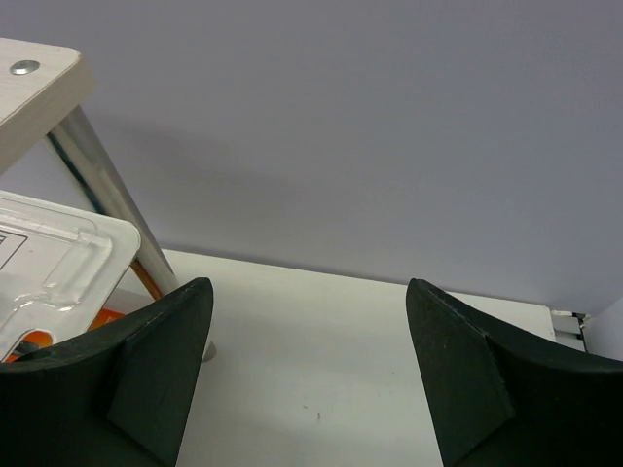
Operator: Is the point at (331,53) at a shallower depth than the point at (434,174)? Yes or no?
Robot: yes
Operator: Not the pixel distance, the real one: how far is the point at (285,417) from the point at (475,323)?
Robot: I get 35.6 cm.
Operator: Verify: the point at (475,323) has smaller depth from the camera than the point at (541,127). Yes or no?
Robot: yes
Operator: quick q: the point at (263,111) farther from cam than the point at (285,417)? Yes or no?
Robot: no
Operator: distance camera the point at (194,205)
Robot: It's roughly 44.7 cm from the lens.
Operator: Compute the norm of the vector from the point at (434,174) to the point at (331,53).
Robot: Around 14.1 cm, point to point.
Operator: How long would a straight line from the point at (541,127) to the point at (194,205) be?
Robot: Around 35.2 cm, point to point.
